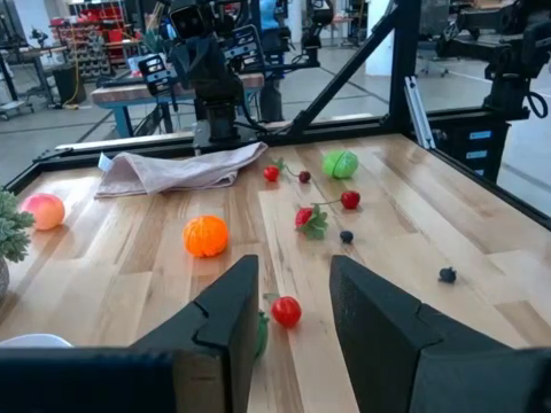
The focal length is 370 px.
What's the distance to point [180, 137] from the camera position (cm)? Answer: 80.5 centimeters
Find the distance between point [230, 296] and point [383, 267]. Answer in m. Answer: 0.331 meters
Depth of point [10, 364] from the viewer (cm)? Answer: 3.4 centimeters
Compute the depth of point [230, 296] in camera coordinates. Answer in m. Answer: 0.078 meters
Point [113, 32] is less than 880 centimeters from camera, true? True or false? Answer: true
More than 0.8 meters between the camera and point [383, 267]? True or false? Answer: false
